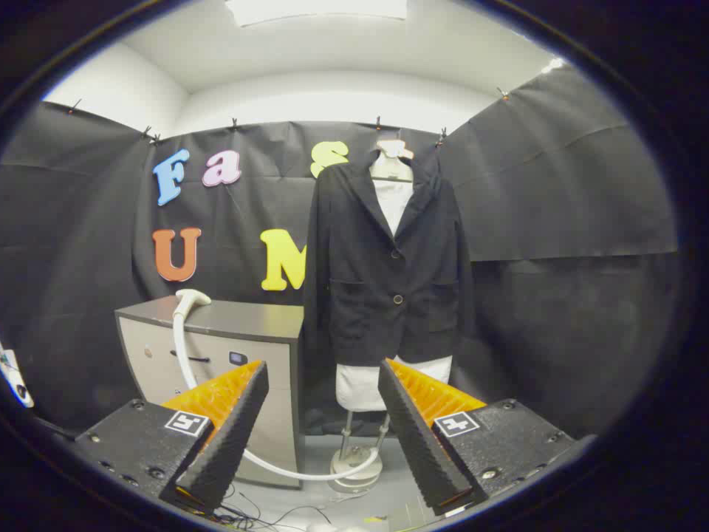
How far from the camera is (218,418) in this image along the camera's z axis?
0.069 meters

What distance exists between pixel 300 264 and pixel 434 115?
1.292 m

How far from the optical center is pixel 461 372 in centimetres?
99.1

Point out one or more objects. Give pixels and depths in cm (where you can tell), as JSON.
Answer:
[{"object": "white mannequin torso", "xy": [392, 200], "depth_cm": 63.8}, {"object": "ceiling light", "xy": [316, 9]}, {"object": "garment steamer", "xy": [354, 468]}, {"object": "dark blazer", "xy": [387, 258], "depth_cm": 62.3}, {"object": "white hose", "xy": [286, 468]}, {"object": "grey cabinet", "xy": [220, 324], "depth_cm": 48.2}]

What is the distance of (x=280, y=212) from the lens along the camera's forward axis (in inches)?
41.26

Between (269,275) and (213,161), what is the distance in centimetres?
80.0

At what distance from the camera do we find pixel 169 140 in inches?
37.07

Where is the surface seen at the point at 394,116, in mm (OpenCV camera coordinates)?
(260, -981, 1090)

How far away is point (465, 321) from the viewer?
666 millimetres

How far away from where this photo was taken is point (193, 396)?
79 mm

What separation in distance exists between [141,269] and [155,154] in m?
0.865

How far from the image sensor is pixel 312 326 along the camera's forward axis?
61.3 centimetres

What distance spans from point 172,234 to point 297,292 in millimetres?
786

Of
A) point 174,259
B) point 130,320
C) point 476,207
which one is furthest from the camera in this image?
point 174,259

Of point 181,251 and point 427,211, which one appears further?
point 181,251

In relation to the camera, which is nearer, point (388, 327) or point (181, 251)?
point (388, 327)

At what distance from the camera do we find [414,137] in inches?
42.81

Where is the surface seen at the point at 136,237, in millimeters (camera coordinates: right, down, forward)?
(-1201, -195, 897)
